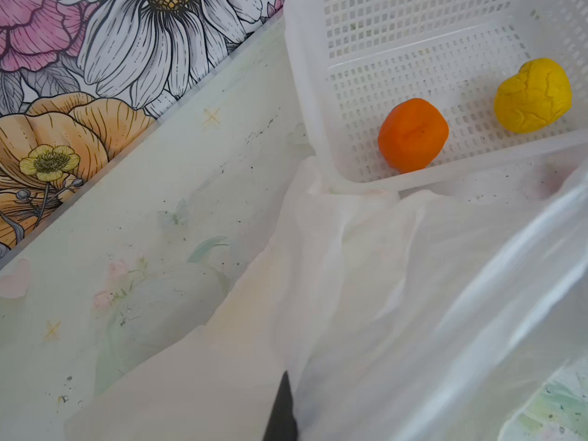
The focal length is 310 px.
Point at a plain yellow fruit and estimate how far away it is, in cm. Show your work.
Location: (531, 101)
Edges: (514, 75), (553, 122)
Size in pixels = sqrt((553 - 514)^2 + (122 - 75)^2) = 61 px
Physical size: about 6.4 cm
Distance from the camera = focal length * physical size / size in pixels = 310 * 6.4 / 61 = 32.5 cm
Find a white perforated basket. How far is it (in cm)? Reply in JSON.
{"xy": [427, 22], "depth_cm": 41.9}
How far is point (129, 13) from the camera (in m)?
0.375
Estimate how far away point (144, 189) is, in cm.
43.6
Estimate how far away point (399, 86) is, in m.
0.423
